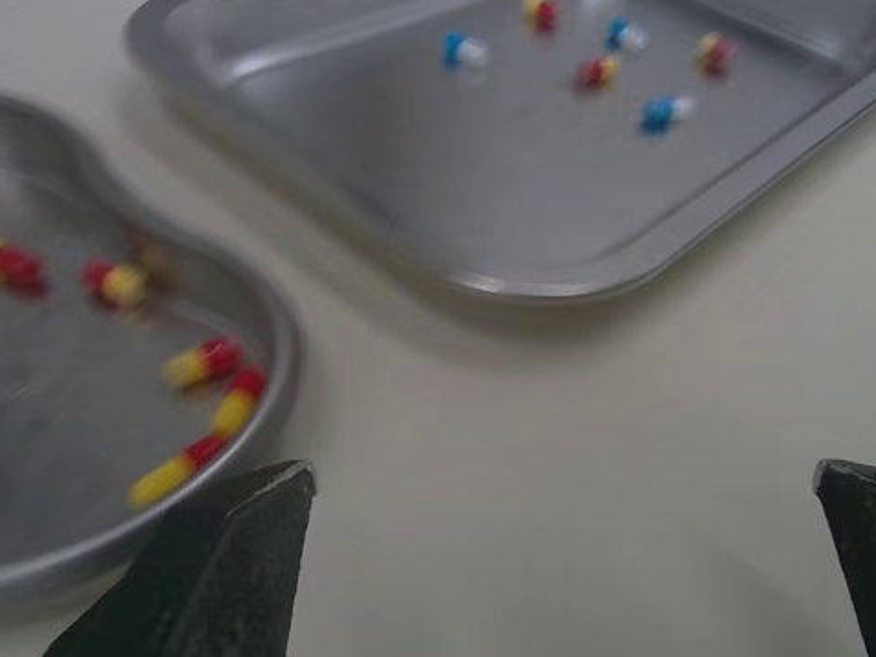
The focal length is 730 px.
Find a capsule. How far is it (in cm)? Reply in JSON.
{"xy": [212, 359], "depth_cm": 17.2}
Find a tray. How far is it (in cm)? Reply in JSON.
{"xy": [518, 184], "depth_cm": 24.6}
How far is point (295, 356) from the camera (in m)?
0.159
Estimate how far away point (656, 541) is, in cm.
16.3
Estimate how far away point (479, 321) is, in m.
0.200
